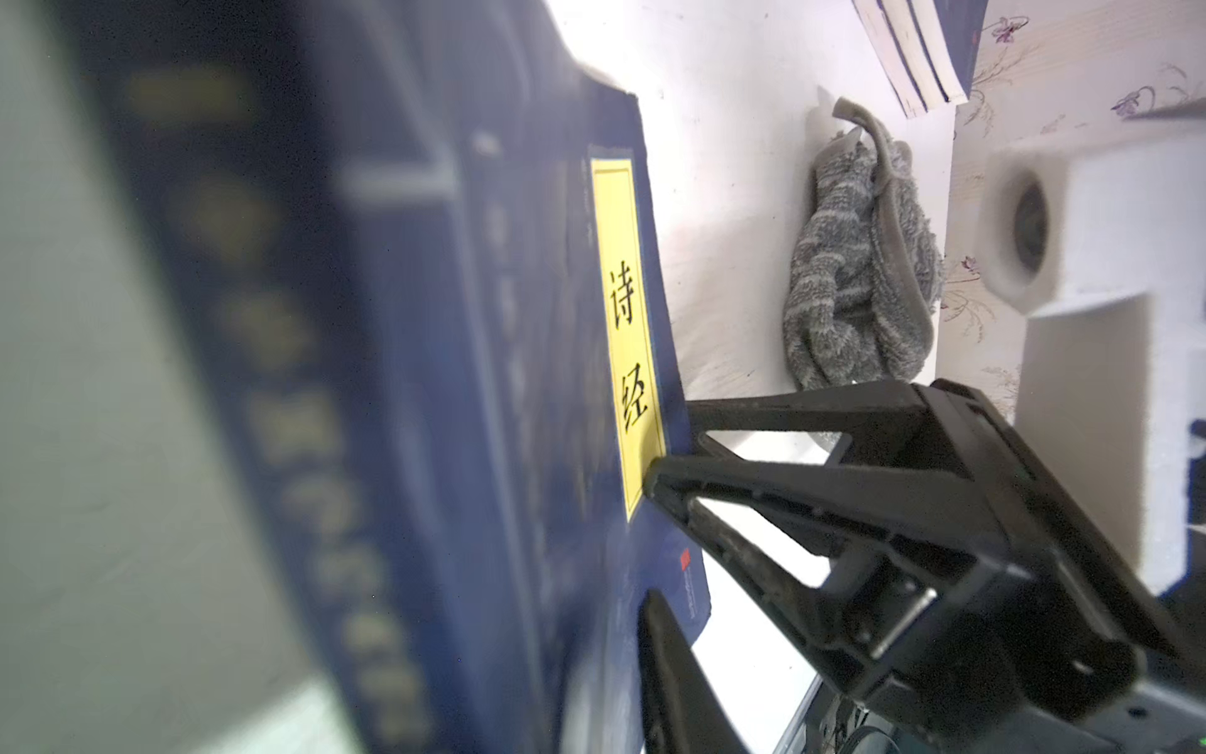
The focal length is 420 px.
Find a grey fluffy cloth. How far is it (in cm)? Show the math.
Position in the image: (864, 289)
Opposite edges: (798, 240), (940, 261)
Apparent size = √((940 - 798)² + (261 - 240)²) = 144 px
True size ≈ 6.8 cm
Depth = focal length · true size / apparent size = 420 · 6.8 / 144 = 19.8 cm
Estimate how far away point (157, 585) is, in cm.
7.3
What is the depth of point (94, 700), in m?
0.070
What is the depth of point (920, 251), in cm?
20.4
